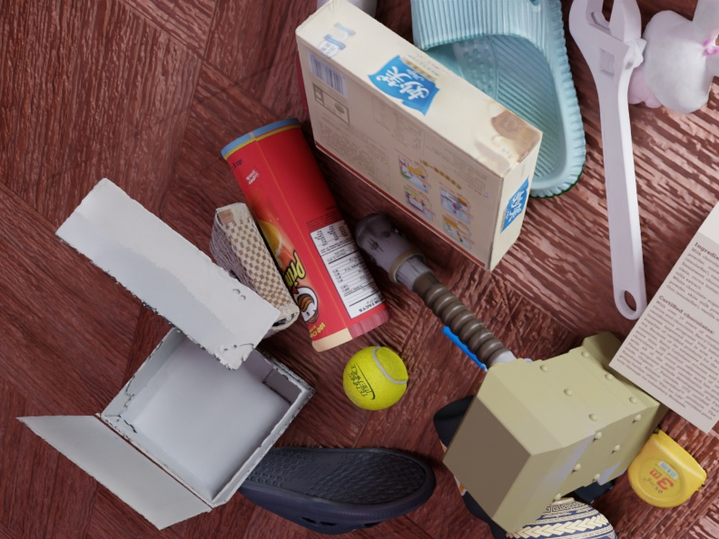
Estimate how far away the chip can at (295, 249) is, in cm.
81.9
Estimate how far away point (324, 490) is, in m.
0.892
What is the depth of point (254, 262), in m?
0.822
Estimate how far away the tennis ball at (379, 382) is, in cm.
85.9
